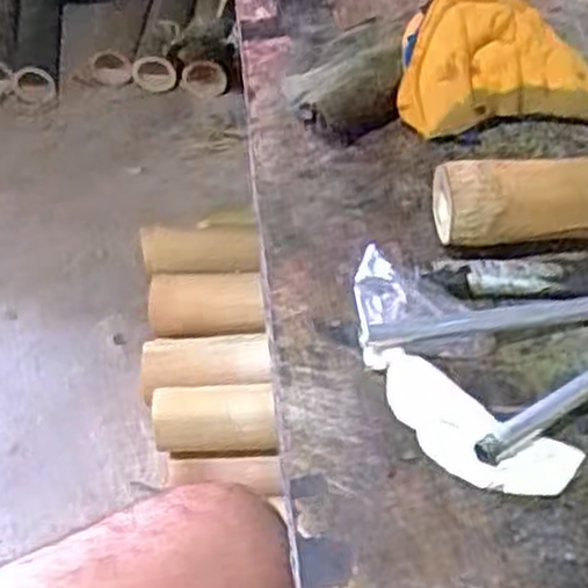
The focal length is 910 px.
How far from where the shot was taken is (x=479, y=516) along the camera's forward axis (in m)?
0.425

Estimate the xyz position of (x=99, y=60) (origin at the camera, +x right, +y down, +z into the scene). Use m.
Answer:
(-0.323, -0.387, 1.510)

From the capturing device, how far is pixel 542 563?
411mm

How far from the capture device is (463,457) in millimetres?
442

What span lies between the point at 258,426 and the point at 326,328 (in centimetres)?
46.3

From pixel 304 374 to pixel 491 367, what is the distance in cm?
9.9

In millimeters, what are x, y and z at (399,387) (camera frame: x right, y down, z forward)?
(54, 48, 468)

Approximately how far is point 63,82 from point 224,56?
0.915 ft

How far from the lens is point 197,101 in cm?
150.0

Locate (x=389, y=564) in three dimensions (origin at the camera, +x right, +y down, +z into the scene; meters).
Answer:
(0.043, 0.122, 0.411)

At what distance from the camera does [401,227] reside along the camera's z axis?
21.91 inches

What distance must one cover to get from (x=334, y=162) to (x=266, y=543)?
0.246m

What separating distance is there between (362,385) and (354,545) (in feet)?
0.297

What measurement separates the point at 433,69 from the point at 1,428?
2.469 feet

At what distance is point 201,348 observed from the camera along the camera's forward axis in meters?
1.031

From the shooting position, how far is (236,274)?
3.576ft

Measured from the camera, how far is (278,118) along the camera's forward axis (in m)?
0.629

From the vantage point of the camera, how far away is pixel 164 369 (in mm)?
1023
